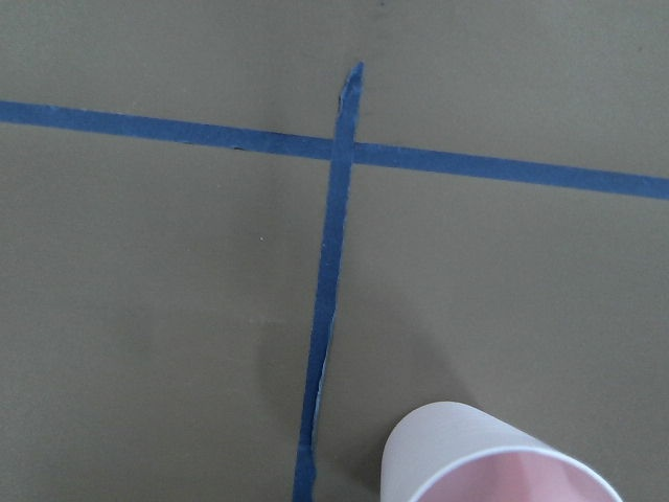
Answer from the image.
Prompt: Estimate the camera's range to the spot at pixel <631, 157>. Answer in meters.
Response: 0.227 m

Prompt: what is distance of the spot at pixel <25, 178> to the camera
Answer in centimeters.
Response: 22.1 cm

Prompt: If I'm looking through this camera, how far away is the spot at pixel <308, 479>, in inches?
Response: 8.7 in

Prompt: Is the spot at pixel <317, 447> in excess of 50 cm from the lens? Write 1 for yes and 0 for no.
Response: 0

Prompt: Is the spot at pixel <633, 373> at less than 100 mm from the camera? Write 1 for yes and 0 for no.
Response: 0

